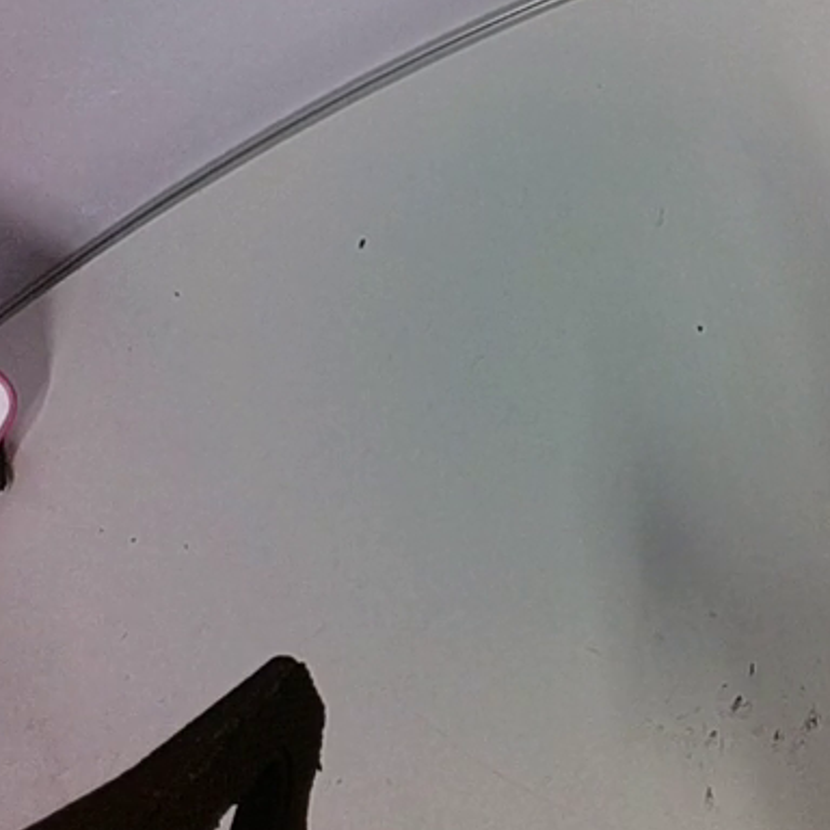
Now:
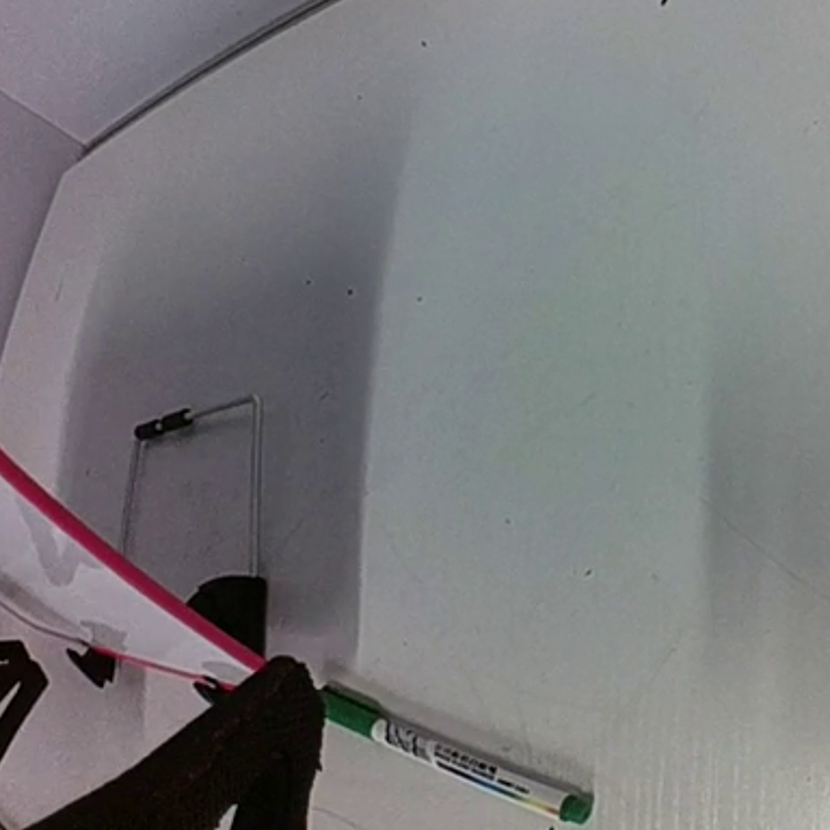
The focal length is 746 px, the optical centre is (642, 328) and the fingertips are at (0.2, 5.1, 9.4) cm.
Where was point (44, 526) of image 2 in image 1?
out of view
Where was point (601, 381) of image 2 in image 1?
[326, 616]
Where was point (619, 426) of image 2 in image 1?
[344, 654]
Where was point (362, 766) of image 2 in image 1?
out of view
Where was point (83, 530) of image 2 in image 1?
out of view
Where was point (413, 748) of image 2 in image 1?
out of view
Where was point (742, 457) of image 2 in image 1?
[442, 672]
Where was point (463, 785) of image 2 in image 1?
out of view
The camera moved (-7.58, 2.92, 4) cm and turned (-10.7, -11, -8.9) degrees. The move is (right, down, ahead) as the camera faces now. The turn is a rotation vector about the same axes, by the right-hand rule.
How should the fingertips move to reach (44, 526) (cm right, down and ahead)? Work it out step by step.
Match in image 1: out of view, so can't triangulate
Estimated depth ≈ 18.9 cm
Right of the camera ≈ -20.2 cm
Down from the camera ≈ 6.7 cm
Offset = (right, down, depth) - fingertips = (-20.2, 6.7, 18.9) - (0.2, 5.1, 9.4) = (-20.4, 1.6, 9.5) cm
If I closed now, would that point be between the fingertips? no
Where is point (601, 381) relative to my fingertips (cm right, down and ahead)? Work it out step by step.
Match in image 1: (326, 616)
Lens distortion: too large to triangulate
Estimated depth ≈ 29.1 cm
Right of the camera = (x - centre x) · depth / focal length = (601 - 642) · 29.1 / 746 = -1.6 cm
Down from the camera = (y - centre y) · depth / focal length = (381 - 328) · 29.1 / 746 = 2.1 cm
Offset = (right, down, depth) - fingertips = (-1.6, 2.1, 29.1) - (0.2, 5.1, 9.4) = (-1.8, -3.0, 19.7) cm
If I closed now, would that point be between the fingertips? no
